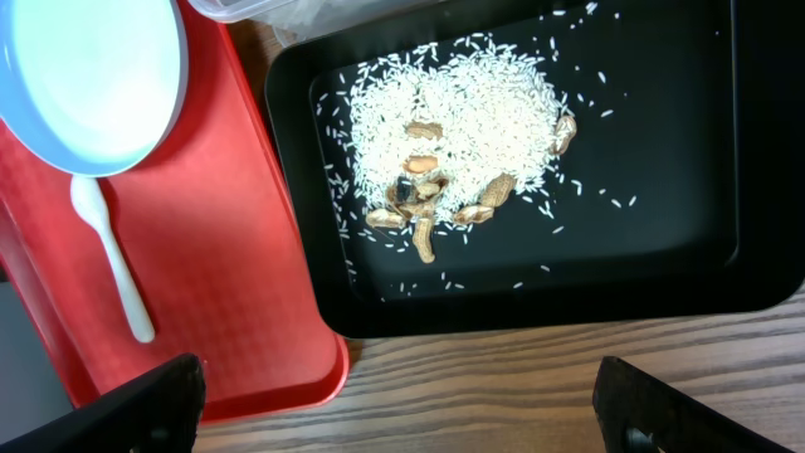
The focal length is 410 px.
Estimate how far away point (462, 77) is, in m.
0.25
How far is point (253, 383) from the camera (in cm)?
35.1
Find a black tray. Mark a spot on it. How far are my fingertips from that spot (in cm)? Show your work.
Where the fingertips would meet: at (397, 375), depth ≈ 9.5 cm
Black tray: at (688, 253), depth ≈ 24.5 cm
Ahead = object depth − fingertip depth = 24.5 − 9.5 = 15.0 cm
Right of the fingertips ≈ 17.6 cm
Down from the fingertips ≈ -1.8 cm
Straight-line distance = √(ahead² + right² + down²) = √(15.0² + 17.6² + (-1.8)²) = 23.2 cm
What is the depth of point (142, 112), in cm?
31.0
